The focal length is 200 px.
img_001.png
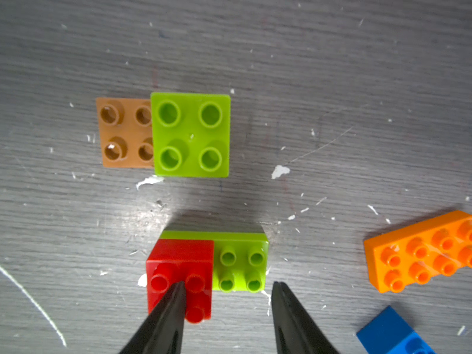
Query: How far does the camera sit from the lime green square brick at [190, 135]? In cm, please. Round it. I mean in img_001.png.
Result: 8
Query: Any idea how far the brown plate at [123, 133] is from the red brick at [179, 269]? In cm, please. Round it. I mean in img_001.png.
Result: 7
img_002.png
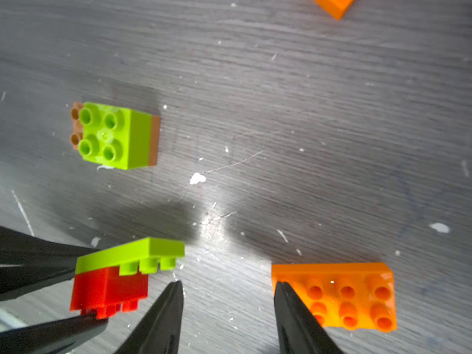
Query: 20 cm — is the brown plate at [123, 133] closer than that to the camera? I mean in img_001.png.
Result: yes
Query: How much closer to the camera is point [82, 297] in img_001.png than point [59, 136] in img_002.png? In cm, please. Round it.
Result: 3
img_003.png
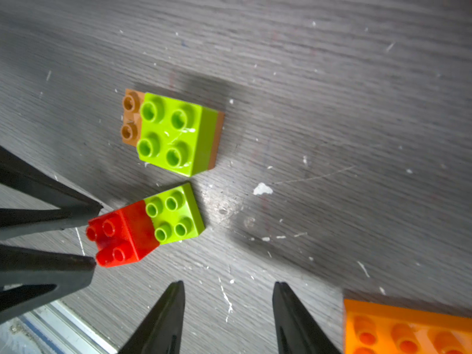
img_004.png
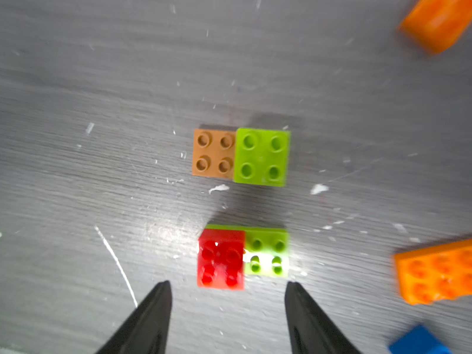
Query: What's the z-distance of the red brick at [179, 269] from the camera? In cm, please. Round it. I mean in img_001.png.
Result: 9
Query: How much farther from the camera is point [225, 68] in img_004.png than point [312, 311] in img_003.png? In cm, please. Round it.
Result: 3
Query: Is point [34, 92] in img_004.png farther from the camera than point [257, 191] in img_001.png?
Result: yes
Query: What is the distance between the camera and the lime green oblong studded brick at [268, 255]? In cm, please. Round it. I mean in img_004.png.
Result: 14
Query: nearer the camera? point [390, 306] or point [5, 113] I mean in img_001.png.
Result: point [5, 113]
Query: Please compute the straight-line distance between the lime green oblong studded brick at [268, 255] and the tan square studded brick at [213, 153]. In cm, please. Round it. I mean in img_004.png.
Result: 8
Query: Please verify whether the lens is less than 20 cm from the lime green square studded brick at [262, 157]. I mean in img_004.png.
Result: yes
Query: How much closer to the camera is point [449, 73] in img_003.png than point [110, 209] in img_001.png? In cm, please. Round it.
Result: 3
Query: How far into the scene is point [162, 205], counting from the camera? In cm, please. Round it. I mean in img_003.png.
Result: 12
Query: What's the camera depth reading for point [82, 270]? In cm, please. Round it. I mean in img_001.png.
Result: 12
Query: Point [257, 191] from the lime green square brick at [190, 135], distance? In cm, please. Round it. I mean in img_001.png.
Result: 5
